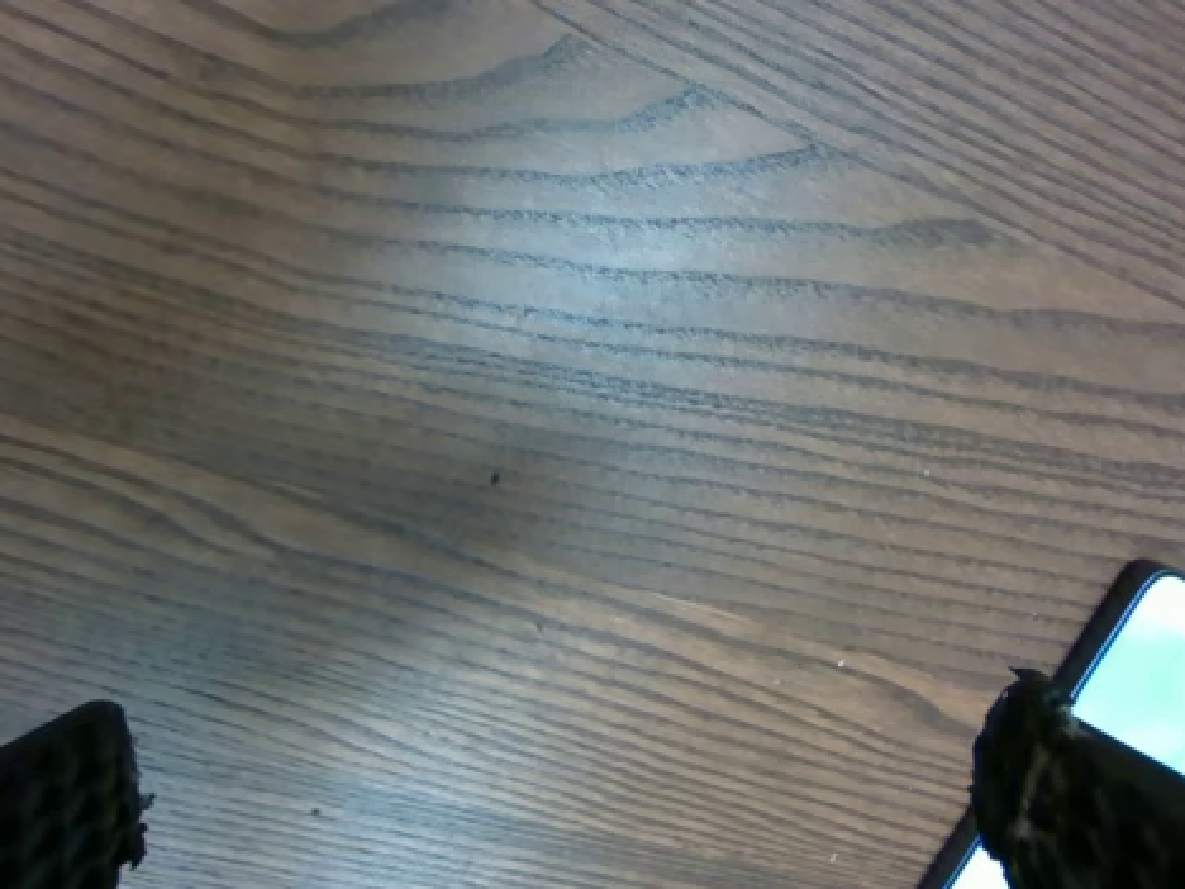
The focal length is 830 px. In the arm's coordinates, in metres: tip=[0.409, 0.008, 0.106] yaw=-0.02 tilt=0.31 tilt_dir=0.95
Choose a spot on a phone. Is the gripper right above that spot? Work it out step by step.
Phone: at (1183, 674)
Where the gripper would land: (455, 503)
Error right in the picture ≈ 0.215 m
Error up in the picture ≈ -0.060 m
Picture right, in the arm's axes = (cos(yaw), sin(yaw)) = (cos(-0.02), sin(-0.02)) = (1.000, -0.020)
Picture up, in the arm's axes = (-sin(yaw), cos(yaw)) = (0.020, 1.000)
Move = error right × picture right + error up × picture up = 0.215 × (1.000, -0.020) + (-0.060) × (0.020, 1.000) = (0.214, -0.064) m
Target = tip + move = (0.409, 0.008) + (0.214, -0.064) = (0.623, -0.056) m
Length of the move = √(0.214² + (-0.064)²) = 0.223 m
Lined up (within 0.02 m)? 0.223 ≥ 0.02, so no
